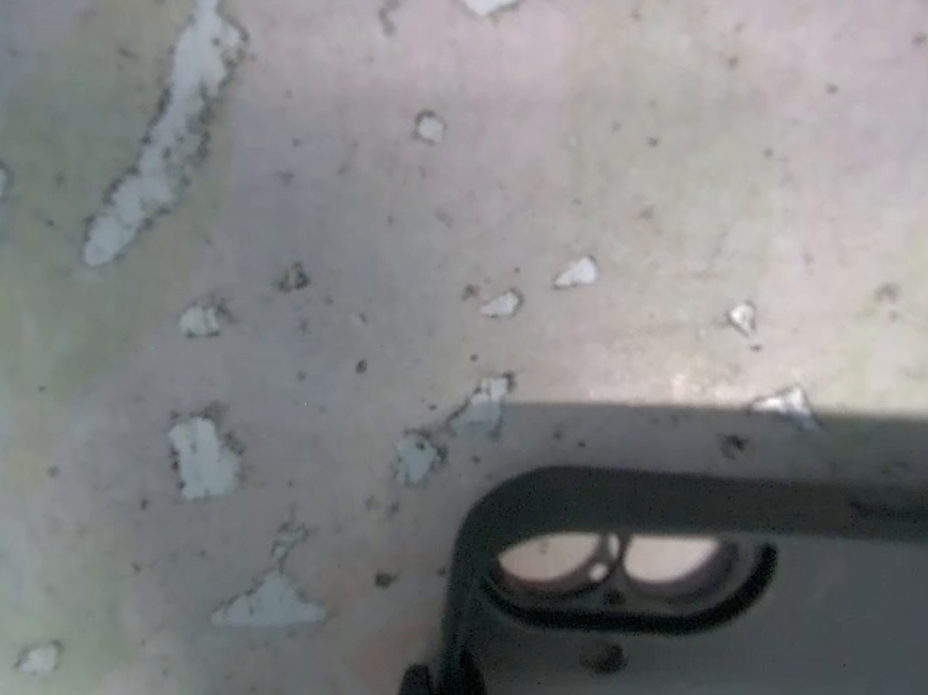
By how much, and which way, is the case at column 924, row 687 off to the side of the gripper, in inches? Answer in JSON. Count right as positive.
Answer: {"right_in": 3.2}
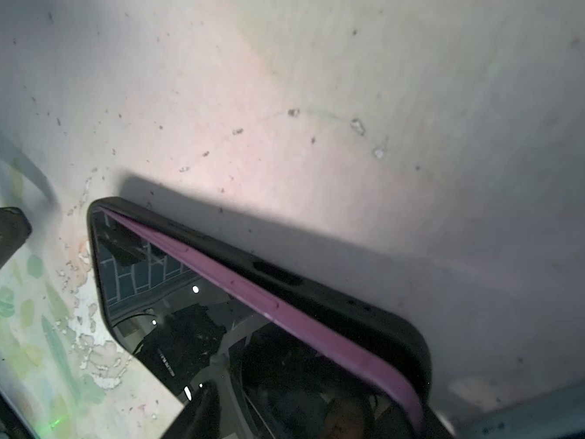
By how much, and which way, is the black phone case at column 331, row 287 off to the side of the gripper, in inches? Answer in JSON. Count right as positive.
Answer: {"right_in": 0.5}
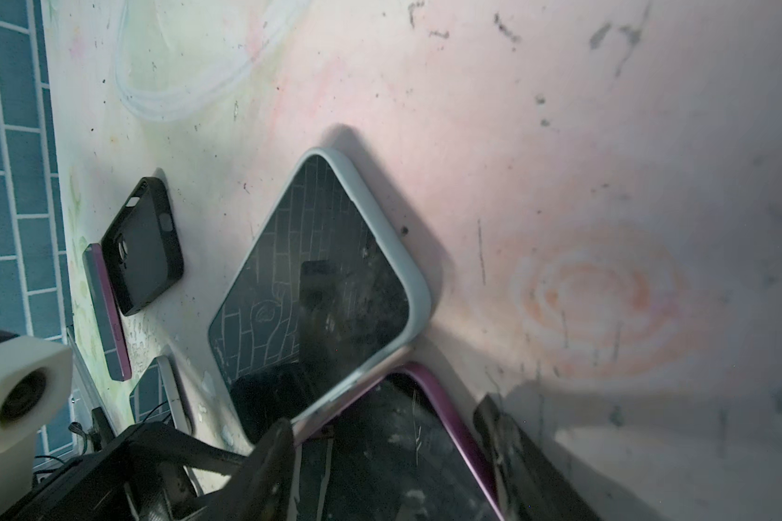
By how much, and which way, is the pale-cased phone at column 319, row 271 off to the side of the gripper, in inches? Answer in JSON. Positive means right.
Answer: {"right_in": -1.0}
